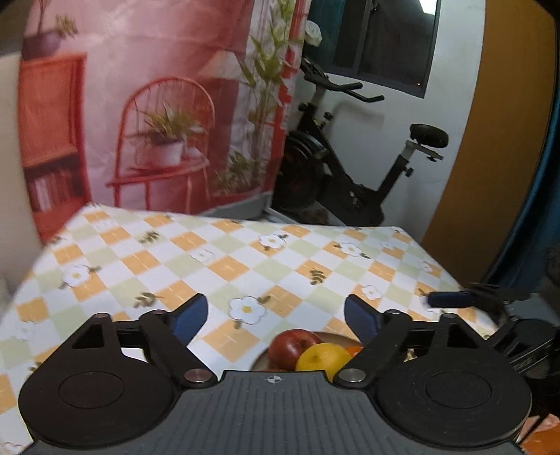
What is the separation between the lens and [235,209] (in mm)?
1358

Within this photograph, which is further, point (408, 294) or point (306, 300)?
point (408, 294)

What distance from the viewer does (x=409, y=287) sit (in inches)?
19.01

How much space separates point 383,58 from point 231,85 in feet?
3.55

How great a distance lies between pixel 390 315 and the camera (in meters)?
0.10

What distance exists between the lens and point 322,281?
46.6 cm

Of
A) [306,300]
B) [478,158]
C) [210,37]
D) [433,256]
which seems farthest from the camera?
[433,256]

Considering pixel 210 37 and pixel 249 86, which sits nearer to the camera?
pixel 210 37

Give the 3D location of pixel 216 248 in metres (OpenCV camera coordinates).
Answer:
(-0.112, 0.023, 0.498)

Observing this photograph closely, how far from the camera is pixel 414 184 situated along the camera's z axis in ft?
4.51

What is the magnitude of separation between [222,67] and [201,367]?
108.9 cm

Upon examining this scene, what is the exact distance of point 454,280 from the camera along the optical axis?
524 millimetres

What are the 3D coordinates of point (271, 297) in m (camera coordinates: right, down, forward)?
(-0.005, 0.097, 0.410)

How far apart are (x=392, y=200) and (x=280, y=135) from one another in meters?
0.79

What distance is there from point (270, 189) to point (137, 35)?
1.12 meters

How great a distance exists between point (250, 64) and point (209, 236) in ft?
2.85

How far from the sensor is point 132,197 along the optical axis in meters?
0.85

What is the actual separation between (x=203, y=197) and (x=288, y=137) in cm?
67.0

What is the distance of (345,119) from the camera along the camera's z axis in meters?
1.52

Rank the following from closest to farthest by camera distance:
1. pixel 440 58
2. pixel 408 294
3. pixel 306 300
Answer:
1. pixel 306 300
2. pixel 408 294
3. pixel 440 58

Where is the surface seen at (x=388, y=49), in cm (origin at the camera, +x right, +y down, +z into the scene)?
(73.2, -120.4, 124.8)

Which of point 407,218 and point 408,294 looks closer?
point 408,294

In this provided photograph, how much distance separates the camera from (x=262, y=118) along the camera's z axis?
119.7 cm
